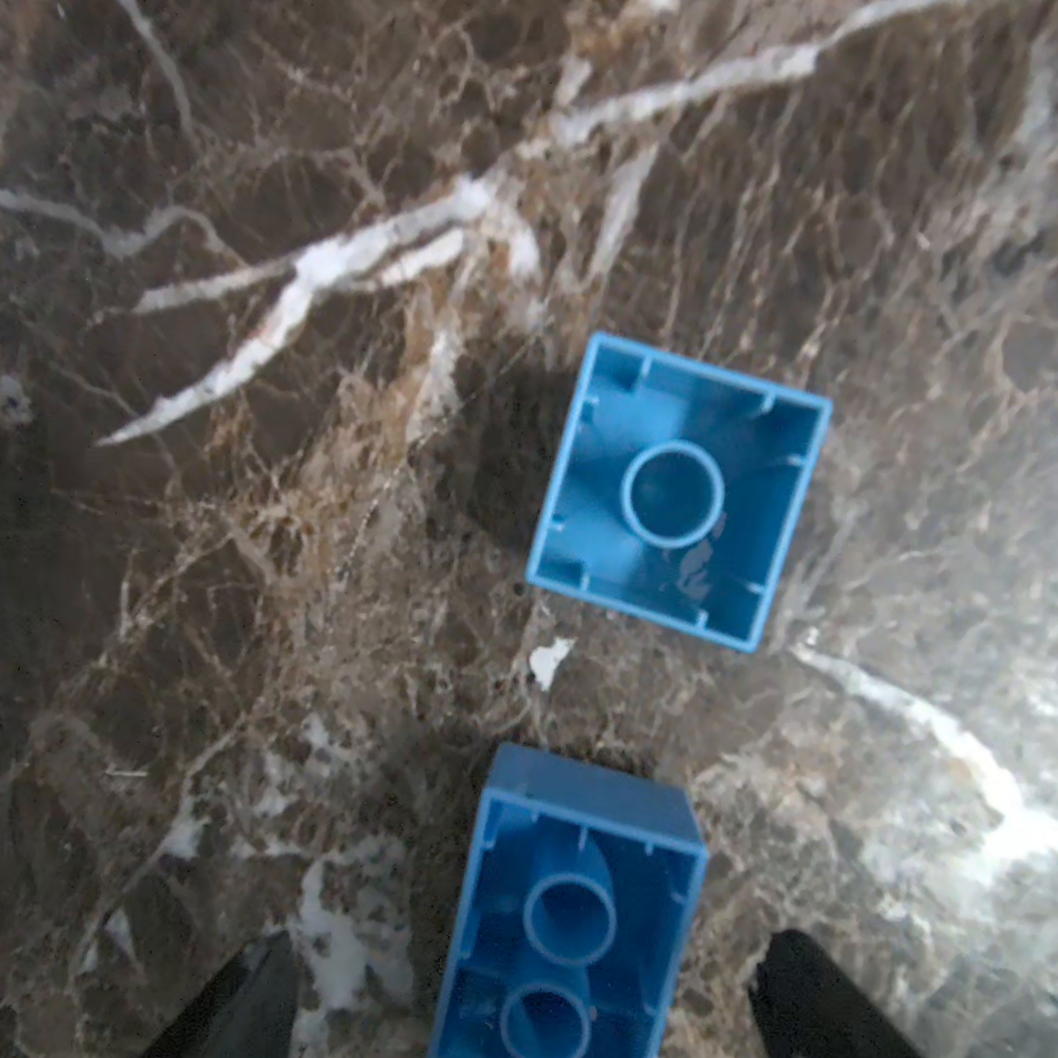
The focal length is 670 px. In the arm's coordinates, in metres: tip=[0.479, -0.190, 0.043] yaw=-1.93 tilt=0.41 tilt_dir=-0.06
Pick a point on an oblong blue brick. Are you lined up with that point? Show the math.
Oblong blue brick: pixel (561, 986)
Spot straight below the gripper: (520, 943)
Offset right in the image ≈ 0.006 m
Offset up in the image ≈ -0.005 m
Image right, in the arm's axes = (cos(yaw), sin(yaw)) = (cos(-1.93), sin(-1.93)) = (-0.352, -0.936)
Image up, in the arm's axes = (-sin(yaw), cos(yaw)) = (0.936, -0.352)
Move = offset right × image right + offset up × image up = 0.006 × (-0.352, -0.936) + (-0.005) × (0.936, -0.352) = (-0.007, -0.004) m
Target = tip + move = (0.479, -0.190) + (-0.007, -0.004) = (0.472, -0.194) m
Distance to move = √((-0.007)² + (-0.004)²) = 0.008 m
Lined up (within 0.02 m)? 0.008 < 0.02, so yes
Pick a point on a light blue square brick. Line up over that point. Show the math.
Light blue square brick: pixel (679, 492)
Spot straight below the gripper: (520, 943)
Offset right in the image ≈ 0.023 m
Offset up in the image ≈ 0.062 m
Image right, in the arm's axes = (cos(yaw), sin(yaw)) = (cos(-1.93), sin(-1.93)) = (-0.352, -0.936)
Image up, in the arm's axes = (-sin(yaw), cos(yaw)) = (0.936, -0.352)
Move = offset right × image right + offset up × image up = 0.023 × (-0.352, -0.936) + 0.062 × (0.936, -0.352) = (0.050, -0.043) m
Target = tip + move = (0.479, -0.190) + (0.050, -0.043) = (0.529, -0.233) m
Distance to move = √(0.050² + (-0.043)²) = 0.066 m
Lined up before moving (within 0.02 m)? 0.066 ≥ 0.02, so no
